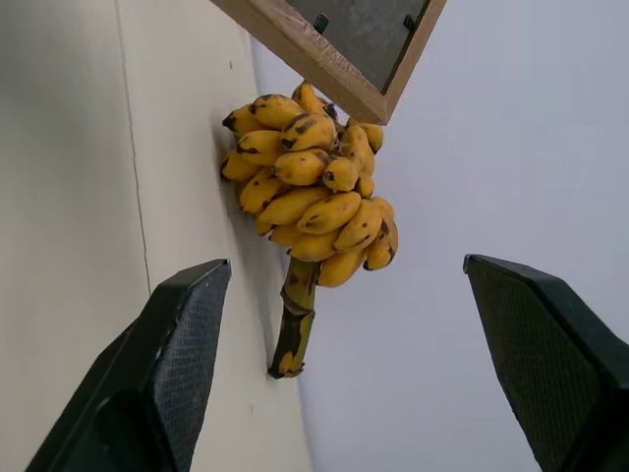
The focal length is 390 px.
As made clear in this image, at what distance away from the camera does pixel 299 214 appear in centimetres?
42.1

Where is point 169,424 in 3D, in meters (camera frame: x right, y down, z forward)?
(-0.024, 0.031, 0.063)

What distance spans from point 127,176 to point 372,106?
170 millimetres

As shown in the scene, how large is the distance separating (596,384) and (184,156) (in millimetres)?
346

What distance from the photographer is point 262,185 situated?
1.383 feet

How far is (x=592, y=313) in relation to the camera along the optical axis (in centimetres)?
6.8

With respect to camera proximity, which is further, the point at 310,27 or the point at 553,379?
the point at 310,27

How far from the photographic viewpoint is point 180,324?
69mm

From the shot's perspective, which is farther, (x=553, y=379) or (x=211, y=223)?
(x=211, y=223)

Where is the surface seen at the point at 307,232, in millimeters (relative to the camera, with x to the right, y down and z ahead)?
(-5, -5, 414)

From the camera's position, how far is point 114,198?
23.9 centimetres

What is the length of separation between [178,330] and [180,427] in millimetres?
17

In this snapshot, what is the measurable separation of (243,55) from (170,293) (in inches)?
23.98

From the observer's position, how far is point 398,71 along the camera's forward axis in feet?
0.618

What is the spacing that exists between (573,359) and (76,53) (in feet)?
0.899

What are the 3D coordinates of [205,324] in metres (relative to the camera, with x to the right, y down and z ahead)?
(-0.023, 0.019, 0.083)

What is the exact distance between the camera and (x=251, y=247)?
50.6 cm

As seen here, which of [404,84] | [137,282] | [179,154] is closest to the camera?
[404,84]

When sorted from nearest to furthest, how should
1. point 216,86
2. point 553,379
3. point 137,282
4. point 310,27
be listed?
point 553,379
point 310,27
point 137,282
point 216,86

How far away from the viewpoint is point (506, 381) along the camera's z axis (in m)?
0.083

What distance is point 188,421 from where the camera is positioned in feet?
0.234

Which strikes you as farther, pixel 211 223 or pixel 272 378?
pixel 272 378

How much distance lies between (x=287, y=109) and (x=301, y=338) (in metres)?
0.278
